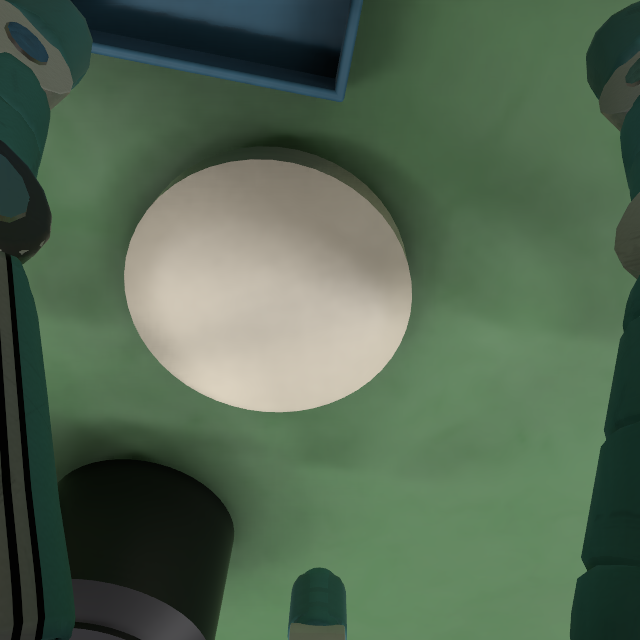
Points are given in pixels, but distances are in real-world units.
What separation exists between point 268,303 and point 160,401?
7.3cm

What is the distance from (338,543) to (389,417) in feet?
0.245

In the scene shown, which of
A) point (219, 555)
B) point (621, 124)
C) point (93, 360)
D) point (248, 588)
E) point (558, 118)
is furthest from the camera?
point (248, 588)

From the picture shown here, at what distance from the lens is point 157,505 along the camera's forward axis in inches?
8.28

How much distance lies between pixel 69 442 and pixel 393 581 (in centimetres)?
15.5

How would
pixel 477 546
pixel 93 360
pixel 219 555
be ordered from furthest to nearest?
pixel 477 546
pixel 219 555
pixel 93 360

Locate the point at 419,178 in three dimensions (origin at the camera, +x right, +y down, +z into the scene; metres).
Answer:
(0.029, -0.041, 0.163)

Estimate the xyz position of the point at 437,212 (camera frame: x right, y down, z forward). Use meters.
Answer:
(0.035, -0.032, 0.168)

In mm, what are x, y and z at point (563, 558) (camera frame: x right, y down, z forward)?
(107, 104, 248)

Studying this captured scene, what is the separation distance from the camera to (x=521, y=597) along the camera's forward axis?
0.264m

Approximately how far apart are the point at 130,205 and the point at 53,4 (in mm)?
80

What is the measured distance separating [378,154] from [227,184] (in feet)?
0.143

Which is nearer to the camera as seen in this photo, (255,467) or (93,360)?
(93,360)

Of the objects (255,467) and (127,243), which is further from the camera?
(255,467)

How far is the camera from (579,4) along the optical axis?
139 millimetres

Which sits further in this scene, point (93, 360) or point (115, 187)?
point (93, 360)

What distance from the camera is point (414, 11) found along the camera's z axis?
14.1cm

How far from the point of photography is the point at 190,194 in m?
0.151

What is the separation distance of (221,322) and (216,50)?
0.239 feet

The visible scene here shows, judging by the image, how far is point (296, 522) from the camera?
24.2 centimetres

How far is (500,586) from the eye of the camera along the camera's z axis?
0.853 ft

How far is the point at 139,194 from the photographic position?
0.168m

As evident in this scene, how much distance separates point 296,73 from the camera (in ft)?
0.468
